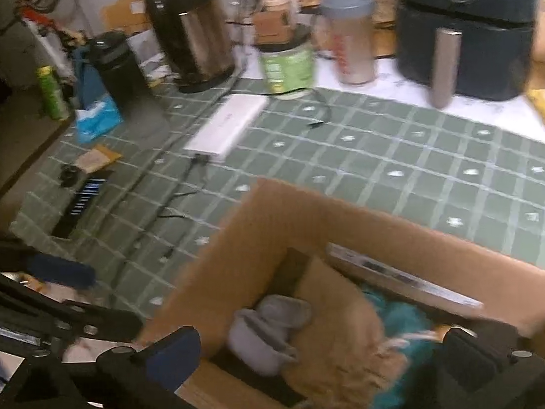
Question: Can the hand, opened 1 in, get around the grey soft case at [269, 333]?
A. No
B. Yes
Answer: A

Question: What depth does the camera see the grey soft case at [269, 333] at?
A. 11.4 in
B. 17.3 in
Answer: A

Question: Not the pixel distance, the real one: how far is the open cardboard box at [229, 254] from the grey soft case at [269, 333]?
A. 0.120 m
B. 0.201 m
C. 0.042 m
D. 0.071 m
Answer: D

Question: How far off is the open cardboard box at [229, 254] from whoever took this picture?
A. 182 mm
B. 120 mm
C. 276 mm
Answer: C

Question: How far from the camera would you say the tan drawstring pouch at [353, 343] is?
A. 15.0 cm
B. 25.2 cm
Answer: B

